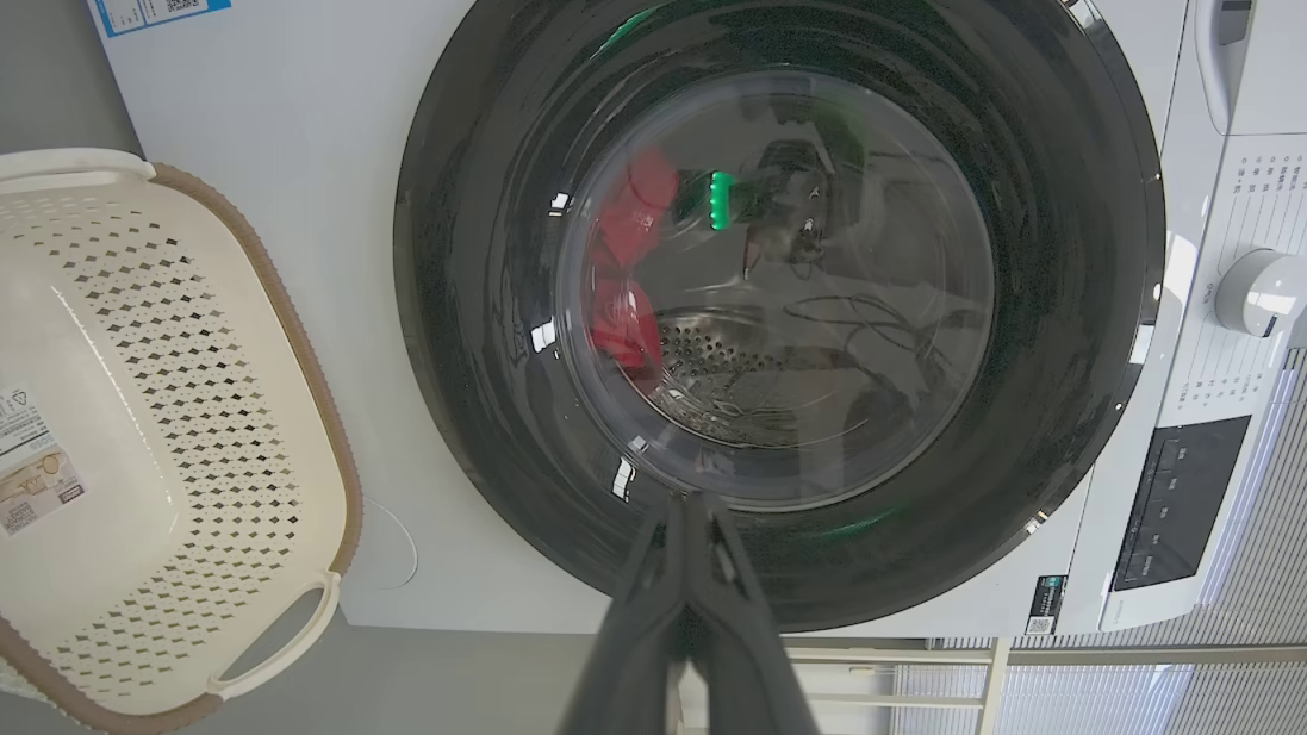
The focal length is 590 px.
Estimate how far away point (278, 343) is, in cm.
38.6
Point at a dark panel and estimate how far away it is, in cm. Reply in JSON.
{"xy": [1175, 504], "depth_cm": 40.6}
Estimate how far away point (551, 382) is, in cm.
40.1
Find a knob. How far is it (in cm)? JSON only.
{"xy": [1270, 292], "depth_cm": 33.3}
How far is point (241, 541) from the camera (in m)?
0.415
